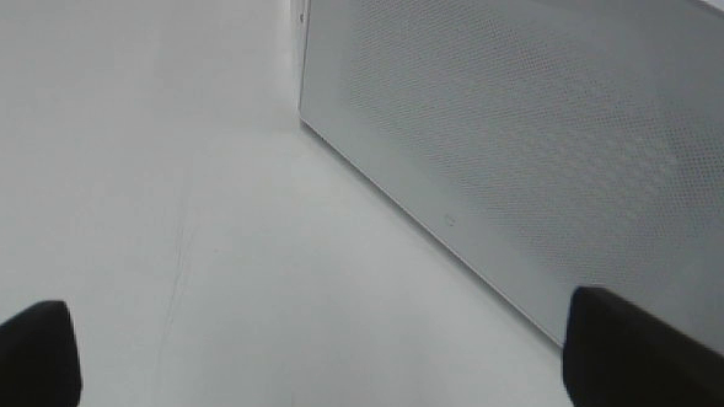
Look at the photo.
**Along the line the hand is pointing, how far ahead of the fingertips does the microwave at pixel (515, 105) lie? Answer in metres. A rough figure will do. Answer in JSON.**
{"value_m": 0.24}

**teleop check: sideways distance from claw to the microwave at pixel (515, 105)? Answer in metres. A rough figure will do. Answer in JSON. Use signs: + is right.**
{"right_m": 0.11}

